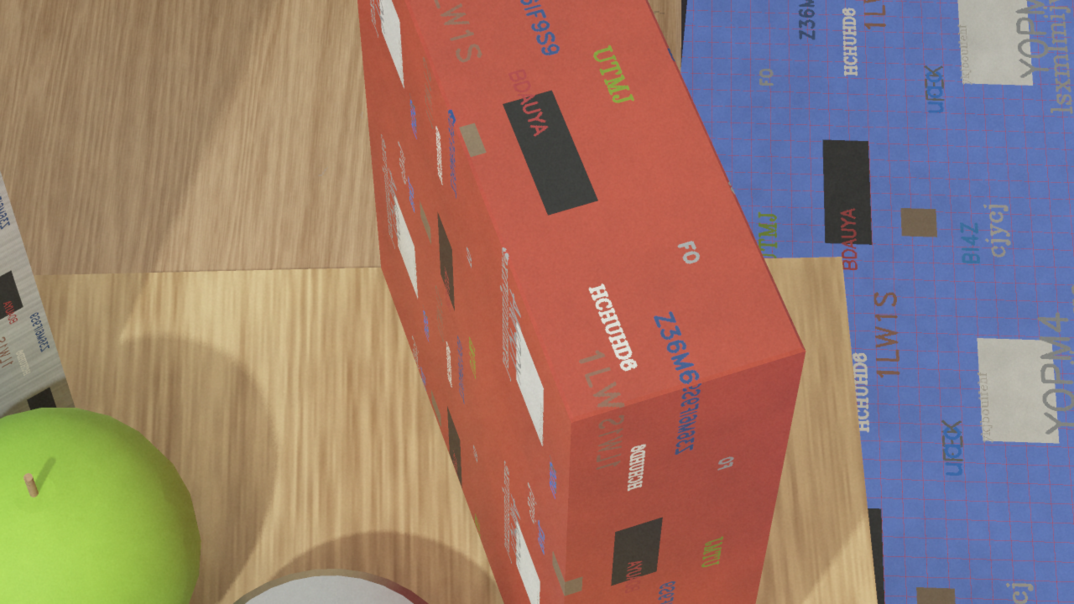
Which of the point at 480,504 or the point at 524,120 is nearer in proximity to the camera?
the point at 524,120

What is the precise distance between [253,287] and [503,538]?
0.485 feet

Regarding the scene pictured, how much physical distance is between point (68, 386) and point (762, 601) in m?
0.223

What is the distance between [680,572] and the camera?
688 millimetres

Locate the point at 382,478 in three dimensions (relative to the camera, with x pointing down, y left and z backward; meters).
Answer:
(0.055, 0.048, -0.821)

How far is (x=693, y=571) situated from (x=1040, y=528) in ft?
2.930

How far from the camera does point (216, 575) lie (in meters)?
0.804

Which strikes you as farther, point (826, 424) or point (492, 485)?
point (826, 424)

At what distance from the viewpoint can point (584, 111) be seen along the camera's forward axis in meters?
0.631

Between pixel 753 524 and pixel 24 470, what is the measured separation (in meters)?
0.208

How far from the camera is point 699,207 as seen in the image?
0.618 metres

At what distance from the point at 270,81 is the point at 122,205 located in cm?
6.9

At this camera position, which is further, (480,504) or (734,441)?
(480,504)

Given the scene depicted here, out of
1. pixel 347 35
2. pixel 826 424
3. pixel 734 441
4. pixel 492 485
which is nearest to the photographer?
pixel 734 441

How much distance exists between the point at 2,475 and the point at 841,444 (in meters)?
0.263

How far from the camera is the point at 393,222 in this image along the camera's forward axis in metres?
0.793

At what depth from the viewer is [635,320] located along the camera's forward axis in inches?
23.74

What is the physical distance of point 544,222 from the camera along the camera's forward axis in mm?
616

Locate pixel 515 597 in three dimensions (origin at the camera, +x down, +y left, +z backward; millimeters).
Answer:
(87, 6, -769)

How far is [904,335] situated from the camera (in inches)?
63.32

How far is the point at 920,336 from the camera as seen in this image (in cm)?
160.8

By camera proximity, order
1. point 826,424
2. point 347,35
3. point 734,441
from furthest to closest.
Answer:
point 347,35
point 826,424
point 734,441

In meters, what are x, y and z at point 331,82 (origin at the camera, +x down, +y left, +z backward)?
(-0.075, 0.070, -0.897)
